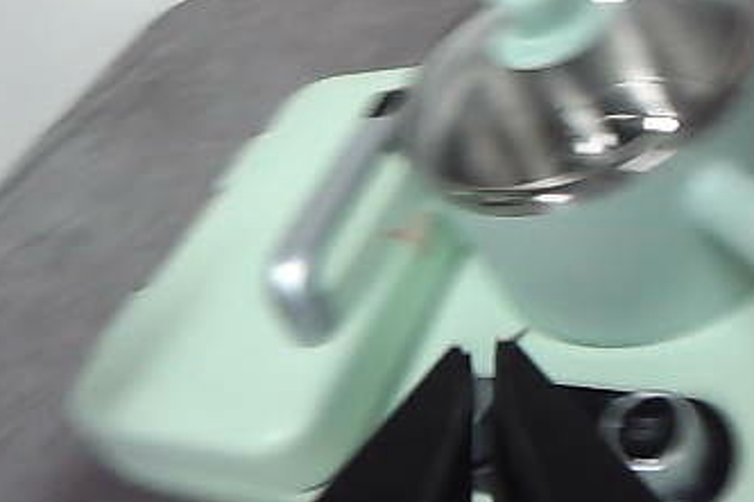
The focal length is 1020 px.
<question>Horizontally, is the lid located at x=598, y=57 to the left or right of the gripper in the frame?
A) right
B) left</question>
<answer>A</answer>
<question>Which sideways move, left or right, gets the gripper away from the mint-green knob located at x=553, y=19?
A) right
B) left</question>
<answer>B</answer>
